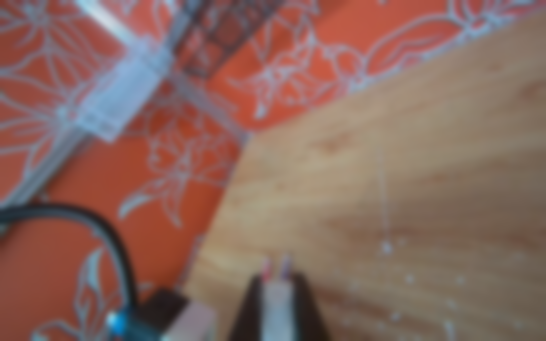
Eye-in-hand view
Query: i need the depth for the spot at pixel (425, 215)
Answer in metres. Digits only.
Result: 0.287
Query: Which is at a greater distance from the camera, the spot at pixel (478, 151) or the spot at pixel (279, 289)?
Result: spot at pixel (478, 151)
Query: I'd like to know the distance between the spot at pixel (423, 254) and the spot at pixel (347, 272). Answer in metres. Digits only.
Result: 0.106
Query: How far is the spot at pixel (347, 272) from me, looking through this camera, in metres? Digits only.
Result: 0.325
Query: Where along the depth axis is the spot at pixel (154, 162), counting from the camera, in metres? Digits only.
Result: 0.683
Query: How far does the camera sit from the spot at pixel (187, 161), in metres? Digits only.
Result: 0.752
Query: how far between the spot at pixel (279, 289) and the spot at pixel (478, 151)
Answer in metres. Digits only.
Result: 0.343
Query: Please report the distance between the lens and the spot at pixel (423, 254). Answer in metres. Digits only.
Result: 0.267
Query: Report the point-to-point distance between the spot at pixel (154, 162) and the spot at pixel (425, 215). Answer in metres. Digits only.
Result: 0.705
